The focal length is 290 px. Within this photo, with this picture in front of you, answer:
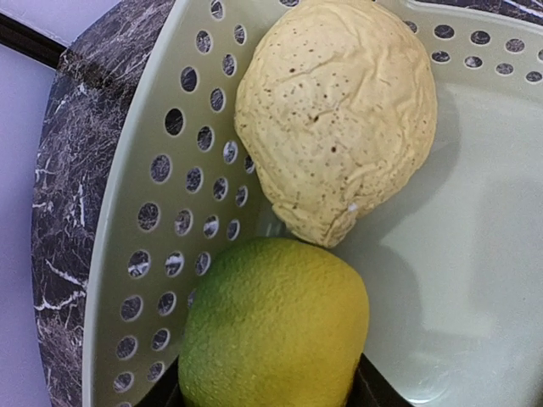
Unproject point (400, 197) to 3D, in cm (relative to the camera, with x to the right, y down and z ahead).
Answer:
(5.8, -0.3, 11.5)

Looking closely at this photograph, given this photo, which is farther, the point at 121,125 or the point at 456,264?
the point at 121,125

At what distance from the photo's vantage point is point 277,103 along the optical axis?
0.232 feet

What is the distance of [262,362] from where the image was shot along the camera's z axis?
62mm

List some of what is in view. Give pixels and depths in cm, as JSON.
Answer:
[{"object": "lemon", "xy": [271, 326], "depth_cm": 6.6}, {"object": "potato", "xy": [339, 119], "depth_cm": 6.7}]

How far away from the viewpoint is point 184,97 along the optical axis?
84 millimetres

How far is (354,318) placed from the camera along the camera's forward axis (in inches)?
2.93

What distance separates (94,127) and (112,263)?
0.678 feet

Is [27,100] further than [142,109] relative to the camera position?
Yes

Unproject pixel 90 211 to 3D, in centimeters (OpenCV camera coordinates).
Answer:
(-14.2, 0.6, 20.9)

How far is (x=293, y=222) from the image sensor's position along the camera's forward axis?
88mm

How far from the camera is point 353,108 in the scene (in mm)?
66

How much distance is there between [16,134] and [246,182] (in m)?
0.370

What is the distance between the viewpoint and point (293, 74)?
0.068 meters

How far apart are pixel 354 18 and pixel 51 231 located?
1.005 feet

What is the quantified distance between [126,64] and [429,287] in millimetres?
276

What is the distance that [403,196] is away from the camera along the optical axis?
0.115 m

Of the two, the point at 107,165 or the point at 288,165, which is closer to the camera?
the point at 288,165
